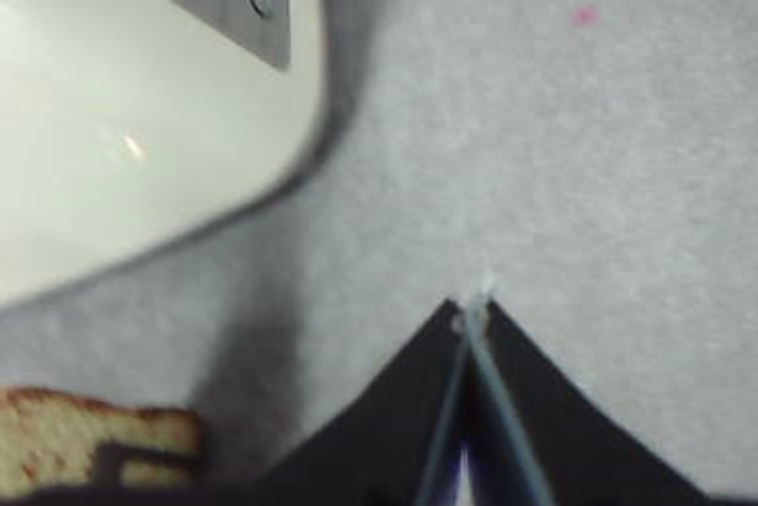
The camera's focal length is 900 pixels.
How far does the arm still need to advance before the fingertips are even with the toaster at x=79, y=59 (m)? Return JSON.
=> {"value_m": 0.166}
